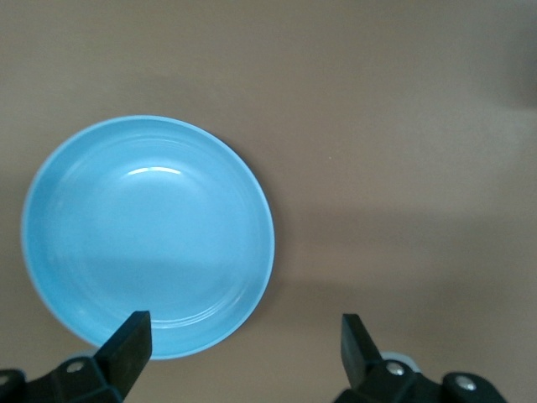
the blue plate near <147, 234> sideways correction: Left: 93 millimetres
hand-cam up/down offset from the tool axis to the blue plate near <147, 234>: Up: 19 millimetres
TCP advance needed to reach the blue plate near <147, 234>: 117 millimetres
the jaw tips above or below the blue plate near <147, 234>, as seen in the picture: Below
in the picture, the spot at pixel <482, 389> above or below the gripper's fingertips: Below
